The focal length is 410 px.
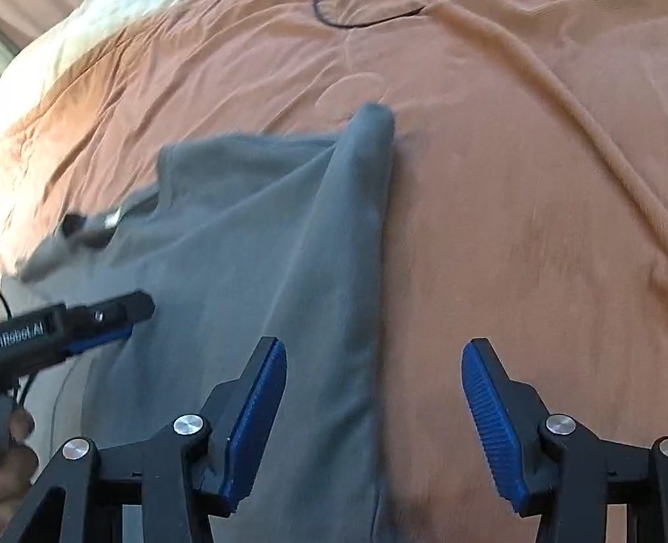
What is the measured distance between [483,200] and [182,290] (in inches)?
7.18

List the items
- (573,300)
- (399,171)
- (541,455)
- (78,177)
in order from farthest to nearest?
(78,177)
(399,171)
(573,300)
(541,455)

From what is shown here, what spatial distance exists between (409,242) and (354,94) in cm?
13.9

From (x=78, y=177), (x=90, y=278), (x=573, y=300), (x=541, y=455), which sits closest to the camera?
(x=541, y=455)

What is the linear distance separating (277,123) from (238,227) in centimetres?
10.6

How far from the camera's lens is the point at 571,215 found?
0.167m

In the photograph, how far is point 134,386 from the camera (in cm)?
23.0

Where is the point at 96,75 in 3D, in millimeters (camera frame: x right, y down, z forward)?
(-453, -348, 624)

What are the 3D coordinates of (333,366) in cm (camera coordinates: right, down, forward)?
(-0.1, 4.0, 17.3)

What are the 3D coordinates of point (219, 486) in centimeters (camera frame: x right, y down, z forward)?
(-2.3, 4.1, 7.0)

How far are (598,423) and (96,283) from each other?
36.6 centimetres

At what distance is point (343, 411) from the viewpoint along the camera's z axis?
0.165 metres

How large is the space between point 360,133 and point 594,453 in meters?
0.196

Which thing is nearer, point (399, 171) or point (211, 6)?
point (399, 171)

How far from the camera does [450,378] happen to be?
16.5cm

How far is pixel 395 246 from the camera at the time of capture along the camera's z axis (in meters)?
0.206

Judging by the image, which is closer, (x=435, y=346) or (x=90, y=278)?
(x=435, y=346)

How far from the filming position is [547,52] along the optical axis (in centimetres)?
21.4

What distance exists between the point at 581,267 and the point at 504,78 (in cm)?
13.3

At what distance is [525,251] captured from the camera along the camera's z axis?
172mm

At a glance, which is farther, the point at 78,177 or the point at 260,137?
the point at 78,177

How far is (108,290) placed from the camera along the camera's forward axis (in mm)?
306

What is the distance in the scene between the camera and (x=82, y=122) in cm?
62.6
